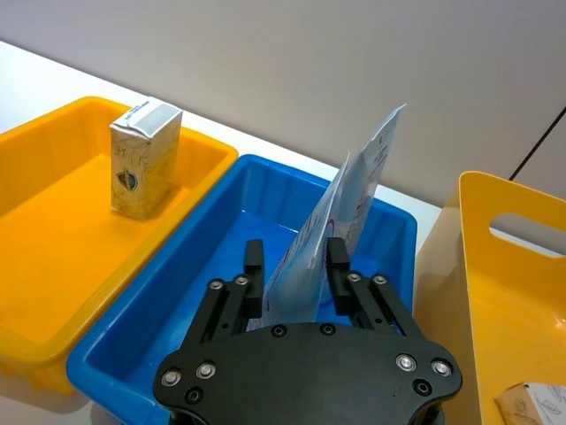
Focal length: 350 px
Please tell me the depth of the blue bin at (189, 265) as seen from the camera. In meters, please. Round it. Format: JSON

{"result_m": 0.27}

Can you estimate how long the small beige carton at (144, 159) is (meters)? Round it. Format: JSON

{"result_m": 0.11}

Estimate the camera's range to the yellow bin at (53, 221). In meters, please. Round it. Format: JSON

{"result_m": 0.31}

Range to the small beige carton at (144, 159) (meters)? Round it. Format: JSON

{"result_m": 0.28}

